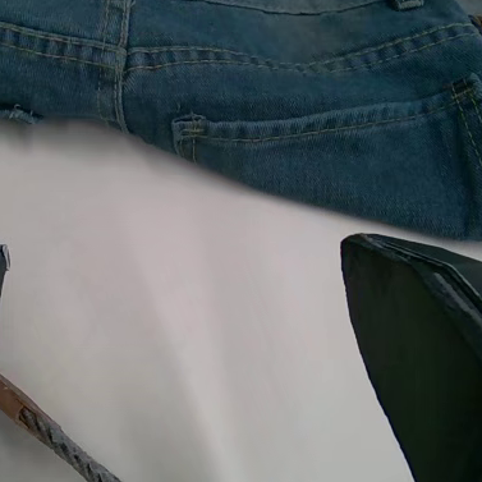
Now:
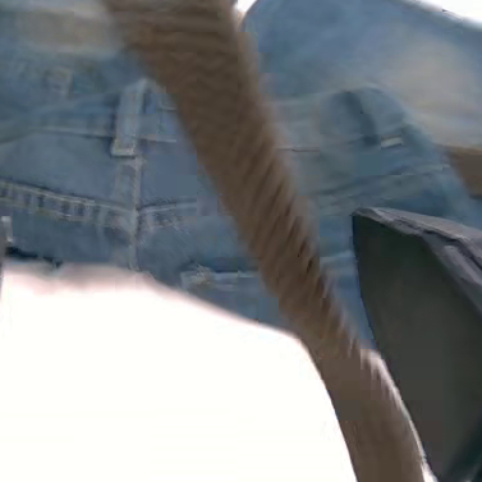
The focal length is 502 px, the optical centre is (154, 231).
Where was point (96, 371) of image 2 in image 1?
[75, 225]
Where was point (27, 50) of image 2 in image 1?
out of view
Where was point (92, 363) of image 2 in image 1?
[70, 218]
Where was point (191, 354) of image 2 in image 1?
[181, 212]
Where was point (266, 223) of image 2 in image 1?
moved
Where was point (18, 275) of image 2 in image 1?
out of view
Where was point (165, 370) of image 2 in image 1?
[152, 227]
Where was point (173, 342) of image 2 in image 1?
[162, 199]
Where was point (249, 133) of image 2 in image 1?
moved
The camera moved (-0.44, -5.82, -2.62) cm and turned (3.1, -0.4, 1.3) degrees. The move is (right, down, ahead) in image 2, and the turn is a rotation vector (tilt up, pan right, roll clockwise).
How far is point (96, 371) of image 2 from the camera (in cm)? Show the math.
Same point in image 1: (75, 225)
Lens distortion: small
Corrected for the turn = (75, 225) rotated by (-3.1, 0.4, -1.3) degrees = (79, 254)
Parallax in y = 254 - 371 = -117 px
Pixels from centre = 254 - 231 = 23 px
Depth = (focal length × move down - pixels from centre × move ahead) / parallax = (502 × (-5.82) - 23 × (-2.62)) / (-117) = (-2921.64 - (-60.26)) / (-117) = -2861.38 / (-117) = 24.5 cm
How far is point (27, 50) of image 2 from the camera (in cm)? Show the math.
Same point in image 1: out of view, so can't triangulate
Depth ≈ 37.1 cm
